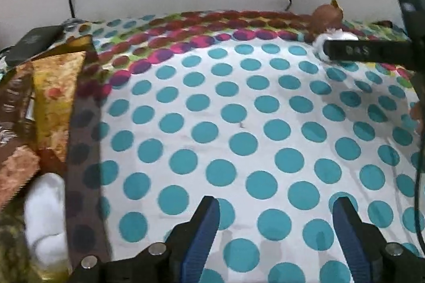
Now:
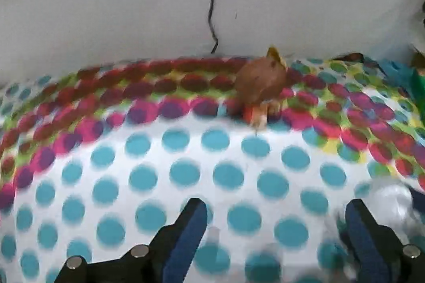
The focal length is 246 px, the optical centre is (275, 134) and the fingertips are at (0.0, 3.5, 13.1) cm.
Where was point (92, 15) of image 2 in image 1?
out of view
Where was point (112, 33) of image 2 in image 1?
out of view
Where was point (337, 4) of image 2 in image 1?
out of view
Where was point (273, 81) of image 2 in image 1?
[335, 17]
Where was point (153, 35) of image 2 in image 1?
out of view
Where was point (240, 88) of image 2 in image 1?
[312, 25]
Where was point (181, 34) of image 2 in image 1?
out of view
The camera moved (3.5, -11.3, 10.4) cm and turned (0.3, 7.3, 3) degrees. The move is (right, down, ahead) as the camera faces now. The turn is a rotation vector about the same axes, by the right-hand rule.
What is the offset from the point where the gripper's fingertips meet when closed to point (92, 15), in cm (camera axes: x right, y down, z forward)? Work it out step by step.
In image 1: out of view, so can't triangulate
Depth by eye ≈ 19.1 cm
Right of the camera ≈ -20.2 cm
Down from the camera ≈ -13.2 cm
From the fingertips = (right, down, depth) - fingertips = (-20.2, -13.2, 19.1) - (0.0, 3.5, 13.1) = (-20.2, -16.7, 6.0) cm
Would closing now pinch that exact spot? no
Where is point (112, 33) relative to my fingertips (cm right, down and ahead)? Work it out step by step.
In image 1: out of view, so can't triangulate
Depth by eye ≈ 21.9 cm
Right of the camera ≈ -18.6 cm
Down from the camera ≈ -11.6 cm
From the fingertips = (right, down, depth) - fingertips = (-18.6, -11.6, 21.9) - (0.0, 3.5, 13.1) = (-18.6, -15.1, 8.8) cm
Would closing now pinch that exact spot? no
